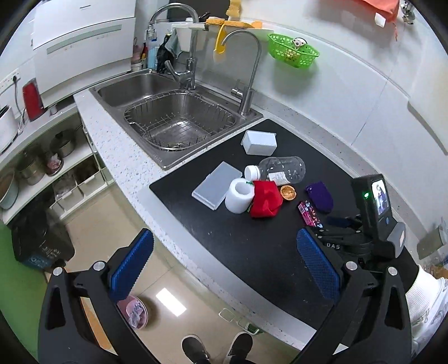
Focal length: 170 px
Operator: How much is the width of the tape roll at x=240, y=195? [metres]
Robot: 0.040 metres
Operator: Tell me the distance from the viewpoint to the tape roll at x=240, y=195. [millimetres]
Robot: 265 millimetres
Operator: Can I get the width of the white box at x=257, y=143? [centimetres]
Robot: 5.6 centimetres
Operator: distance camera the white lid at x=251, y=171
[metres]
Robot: 0.307 metres
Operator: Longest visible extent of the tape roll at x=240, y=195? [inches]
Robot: 2.3 inches
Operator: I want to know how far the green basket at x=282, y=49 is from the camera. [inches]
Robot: 13.6 inches
